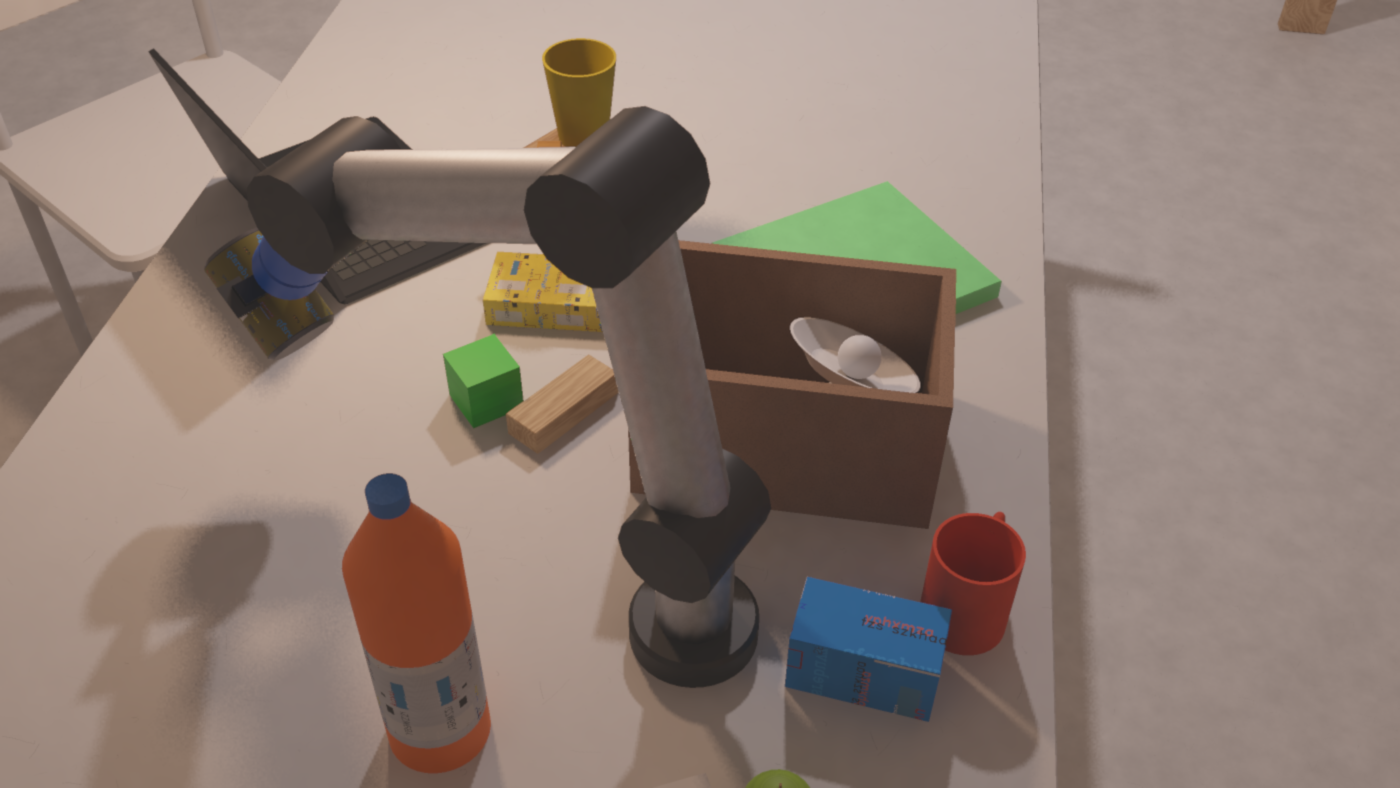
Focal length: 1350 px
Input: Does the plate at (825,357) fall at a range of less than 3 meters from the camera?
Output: Yes
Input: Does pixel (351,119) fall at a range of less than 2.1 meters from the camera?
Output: Yes
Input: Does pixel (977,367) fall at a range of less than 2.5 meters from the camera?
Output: Yes
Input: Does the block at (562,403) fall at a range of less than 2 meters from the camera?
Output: Yes
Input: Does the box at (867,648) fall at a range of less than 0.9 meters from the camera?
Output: No
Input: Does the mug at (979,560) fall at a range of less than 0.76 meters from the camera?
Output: No
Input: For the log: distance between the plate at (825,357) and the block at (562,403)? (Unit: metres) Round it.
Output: 0.3 meters
